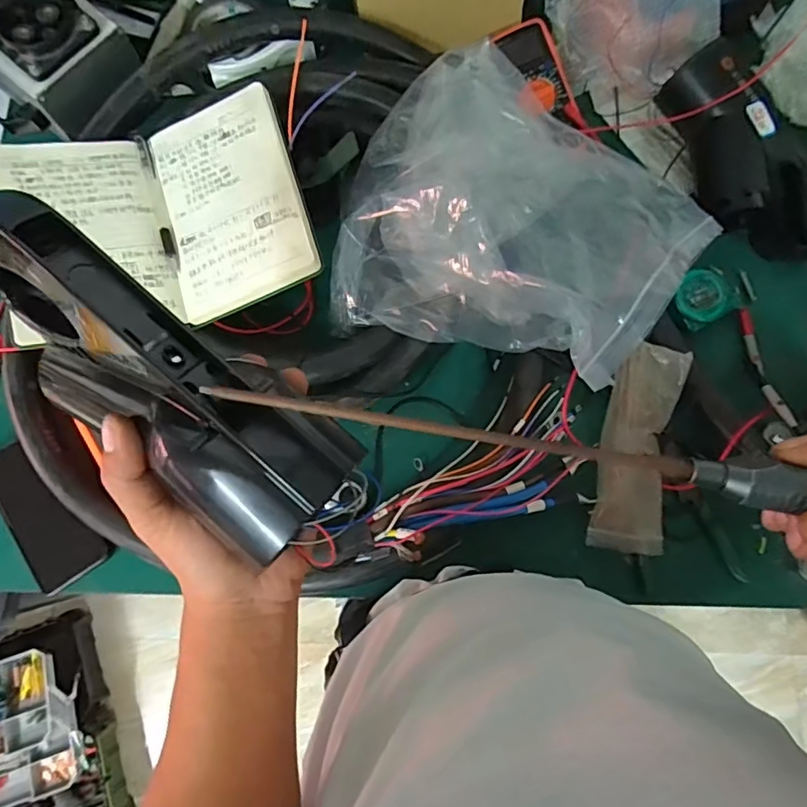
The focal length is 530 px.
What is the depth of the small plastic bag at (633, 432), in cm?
54.2
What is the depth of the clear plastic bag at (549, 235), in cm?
51.0
